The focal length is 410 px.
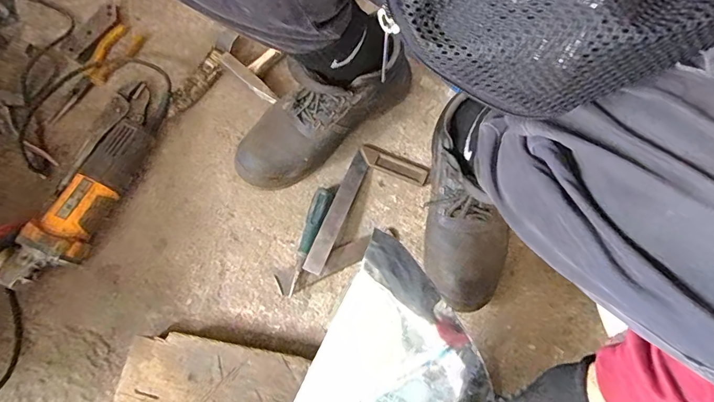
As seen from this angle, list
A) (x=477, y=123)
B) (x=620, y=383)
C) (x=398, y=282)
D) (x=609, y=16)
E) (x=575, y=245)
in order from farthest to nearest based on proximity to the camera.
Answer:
(x=477, y=123), (x=398, y=282), (x=620, y=383), (x=575, y=245), (x=609, y=16)

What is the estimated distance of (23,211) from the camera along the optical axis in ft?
2.097

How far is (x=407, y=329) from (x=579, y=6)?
0.331m

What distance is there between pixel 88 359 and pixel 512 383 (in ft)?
1.881

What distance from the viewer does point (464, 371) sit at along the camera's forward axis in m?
0.422

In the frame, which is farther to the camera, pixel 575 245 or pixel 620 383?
pixel 620 383

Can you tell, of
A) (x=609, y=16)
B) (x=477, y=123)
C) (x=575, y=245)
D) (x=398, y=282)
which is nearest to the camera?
(x=609, y=16)

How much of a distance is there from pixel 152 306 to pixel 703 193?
606mm

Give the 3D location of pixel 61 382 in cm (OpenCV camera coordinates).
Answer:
(-39.0, 23.9, 54.3)

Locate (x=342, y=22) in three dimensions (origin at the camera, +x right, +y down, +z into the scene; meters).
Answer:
(-0.016, -0.193, 0.446)

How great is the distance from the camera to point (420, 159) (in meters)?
0.642

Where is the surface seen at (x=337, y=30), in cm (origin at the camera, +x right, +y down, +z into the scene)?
(-2.1, -18.4, 44.4)

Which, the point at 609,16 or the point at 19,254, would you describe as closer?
the point at 609,16

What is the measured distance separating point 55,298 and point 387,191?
1.618 ft

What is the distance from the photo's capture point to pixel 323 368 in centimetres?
40.5

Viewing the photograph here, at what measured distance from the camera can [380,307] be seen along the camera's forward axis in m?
0.418

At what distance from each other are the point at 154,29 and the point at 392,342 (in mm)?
655

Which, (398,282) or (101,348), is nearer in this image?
(398,282)

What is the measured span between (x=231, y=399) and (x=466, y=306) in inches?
12.34

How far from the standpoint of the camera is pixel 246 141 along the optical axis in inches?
22.77

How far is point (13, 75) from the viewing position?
2.207 feet

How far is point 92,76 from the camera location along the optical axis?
664 millimetres

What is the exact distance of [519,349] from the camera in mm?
567
